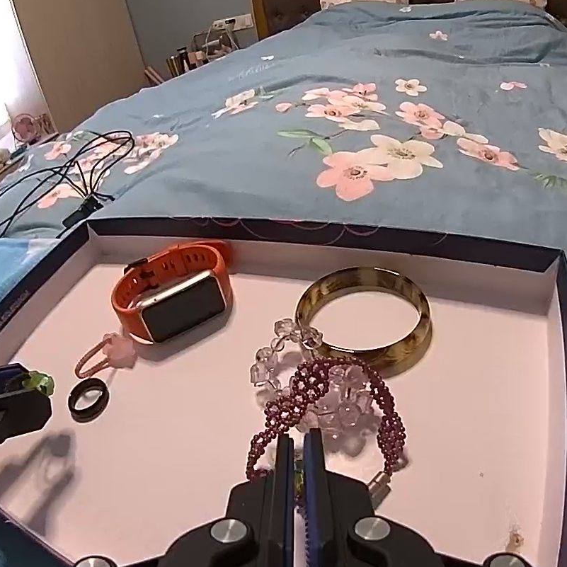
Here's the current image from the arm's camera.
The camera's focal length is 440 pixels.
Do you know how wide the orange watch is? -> My estimate is 6.1 cm.
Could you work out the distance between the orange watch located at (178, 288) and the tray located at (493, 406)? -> About 15.2 cm.
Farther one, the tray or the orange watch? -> That would be the orange watch.
